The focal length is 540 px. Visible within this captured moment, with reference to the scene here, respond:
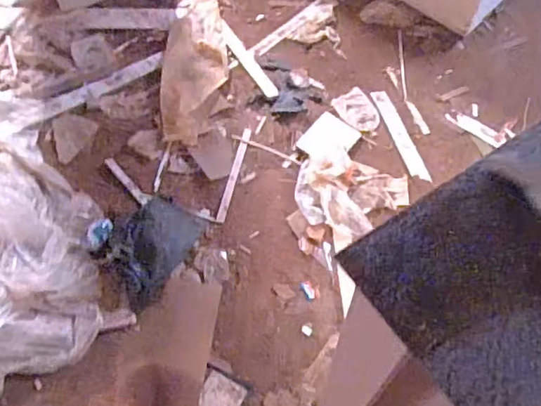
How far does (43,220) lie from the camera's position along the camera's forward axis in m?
1.544

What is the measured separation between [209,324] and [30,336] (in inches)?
18.12

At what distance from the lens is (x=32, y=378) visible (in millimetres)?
1378

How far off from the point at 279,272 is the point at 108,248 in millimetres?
477

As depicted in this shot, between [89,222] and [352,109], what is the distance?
929 millimetres

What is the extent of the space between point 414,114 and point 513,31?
562mm

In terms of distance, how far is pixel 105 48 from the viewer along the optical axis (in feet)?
6.509

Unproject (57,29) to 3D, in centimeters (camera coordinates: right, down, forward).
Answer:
(-79.2, -64.6, 198.9)

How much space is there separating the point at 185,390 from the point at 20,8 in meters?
1.585

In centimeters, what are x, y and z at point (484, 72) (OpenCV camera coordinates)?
(77.2, -47.0, 193.3)

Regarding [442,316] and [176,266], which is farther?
[176,266]

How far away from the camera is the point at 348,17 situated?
2.062 meters

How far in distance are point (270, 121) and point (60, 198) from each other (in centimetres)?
70.6

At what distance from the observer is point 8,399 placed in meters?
1.361

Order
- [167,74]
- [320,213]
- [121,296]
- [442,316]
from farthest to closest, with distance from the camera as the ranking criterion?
[167,74], [320,213], [121,296], [442,316]

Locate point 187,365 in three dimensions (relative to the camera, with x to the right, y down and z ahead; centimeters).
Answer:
(-21.6, 42.5, 140.1)

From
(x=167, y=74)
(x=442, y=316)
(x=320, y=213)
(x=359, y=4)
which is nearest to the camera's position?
(x=442, y=316)

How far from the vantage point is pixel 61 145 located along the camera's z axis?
5.662 ft

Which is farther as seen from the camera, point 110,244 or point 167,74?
point 167,74

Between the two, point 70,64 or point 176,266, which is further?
point 70,64

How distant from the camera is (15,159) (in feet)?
5.477

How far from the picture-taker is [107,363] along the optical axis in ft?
4.568

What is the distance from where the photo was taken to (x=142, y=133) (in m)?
1.788
